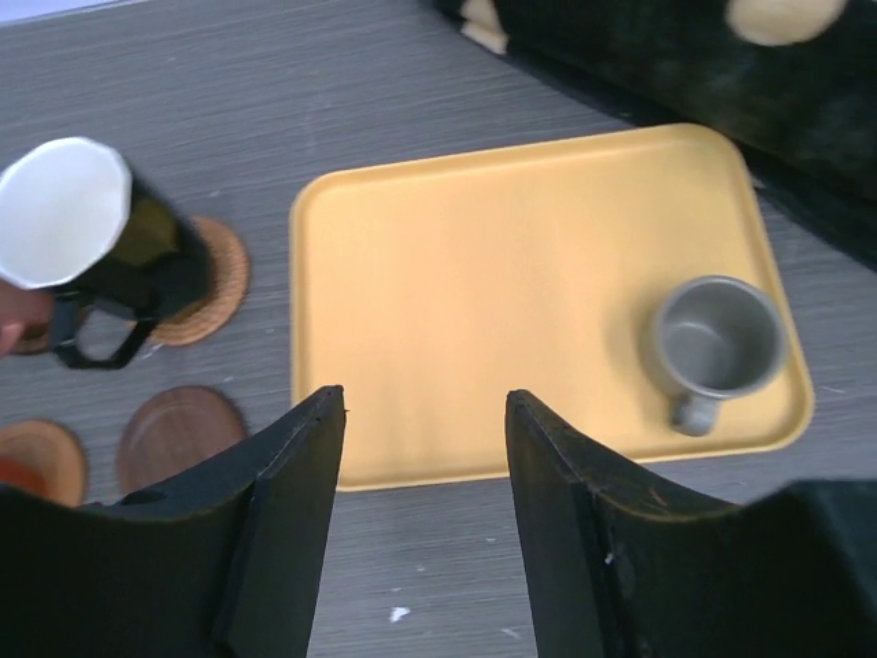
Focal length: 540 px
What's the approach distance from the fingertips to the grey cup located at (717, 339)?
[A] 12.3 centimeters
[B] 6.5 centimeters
[A] 12.3 centimeters
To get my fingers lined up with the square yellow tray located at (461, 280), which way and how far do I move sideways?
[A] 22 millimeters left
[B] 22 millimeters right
[B] 22 millimeters right
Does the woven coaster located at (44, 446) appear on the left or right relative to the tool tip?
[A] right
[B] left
[B] left
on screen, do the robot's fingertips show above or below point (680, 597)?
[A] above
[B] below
[A] above
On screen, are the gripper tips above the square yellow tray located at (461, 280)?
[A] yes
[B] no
[B] no
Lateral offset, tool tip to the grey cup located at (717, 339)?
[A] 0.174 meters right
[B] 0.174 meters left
[A] 0.174 meters right
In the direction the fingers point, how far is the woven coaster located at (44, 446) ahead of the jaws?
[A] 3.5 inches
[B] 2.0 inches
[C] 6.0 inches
[A] 3.5 inches
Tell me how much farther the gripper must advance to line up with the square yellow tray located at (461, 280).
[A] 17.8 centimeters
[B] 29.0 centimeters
[A] 17.8 centimeters
